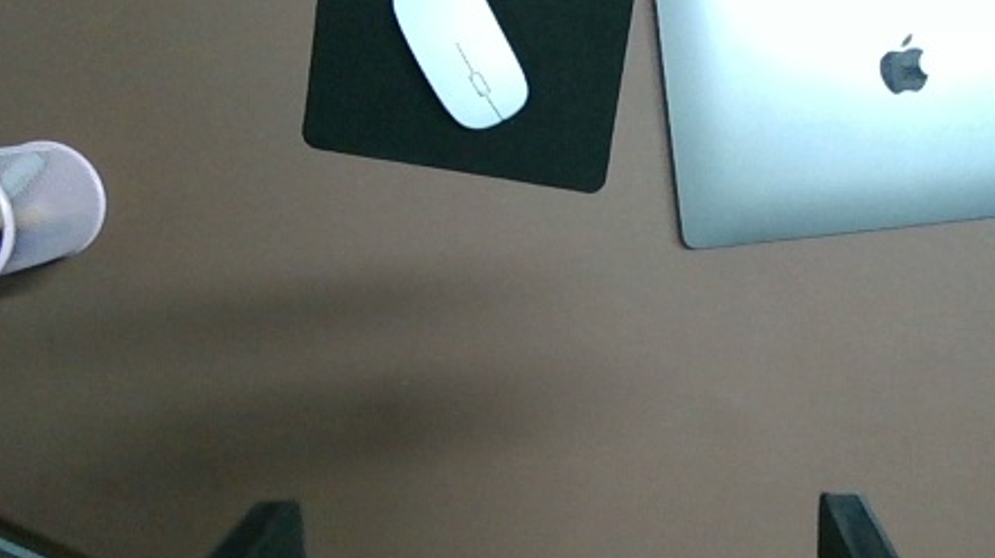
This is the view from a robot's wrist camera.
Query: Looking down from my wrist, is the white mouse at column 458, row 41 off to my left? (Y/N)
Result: Y
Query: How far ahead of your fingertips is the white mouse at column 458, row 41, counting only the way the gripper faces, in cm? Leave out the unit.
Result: 39.6
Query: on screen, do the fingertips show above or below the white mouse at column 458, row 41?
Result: below
